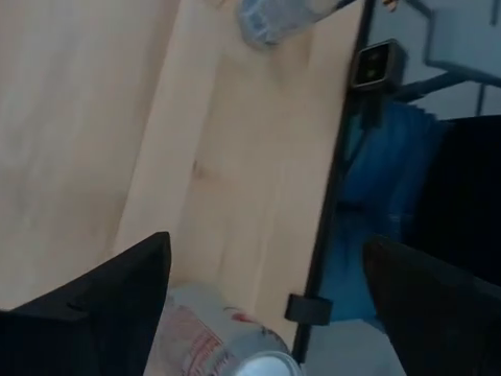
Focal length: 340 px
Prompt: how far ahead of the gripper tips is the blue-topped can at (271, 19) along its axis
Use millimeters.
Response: Around 205 mm forward.

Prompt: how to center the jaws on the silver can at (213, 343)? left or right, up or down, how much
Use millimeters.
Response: 28 mm left and 102 mm down to line up with the silver can at (213, 343).

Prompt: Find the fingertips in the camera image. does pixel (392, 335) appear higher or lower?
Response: In the camera image, pixel (392, 335) appears lower than the fingertips.

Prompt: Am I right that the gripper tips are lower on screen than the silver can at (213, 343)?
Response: No.

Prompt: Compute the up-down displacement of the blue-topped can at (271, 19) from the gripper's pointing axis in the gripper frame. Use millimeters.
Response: A correction of 93 mm up.

